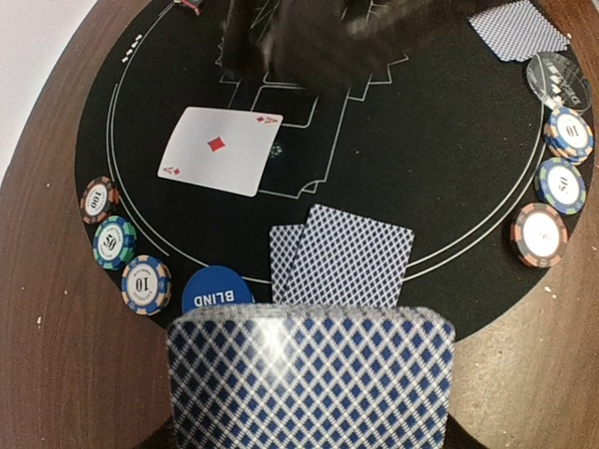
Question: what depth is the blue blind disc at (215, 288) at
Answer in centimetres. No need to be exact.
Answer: 19

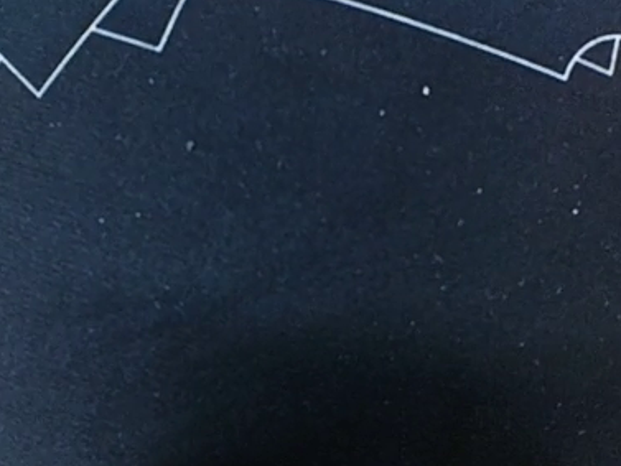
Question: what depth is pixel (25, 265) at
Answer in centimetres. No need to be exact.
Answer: 10

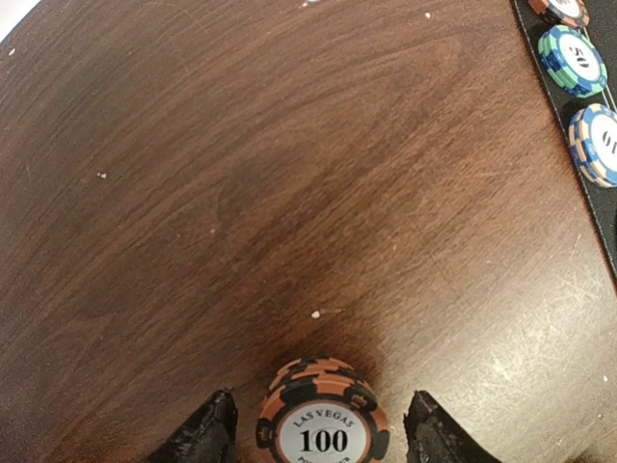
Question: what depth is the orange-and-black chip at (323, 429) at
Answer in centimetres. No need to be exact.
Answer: 8

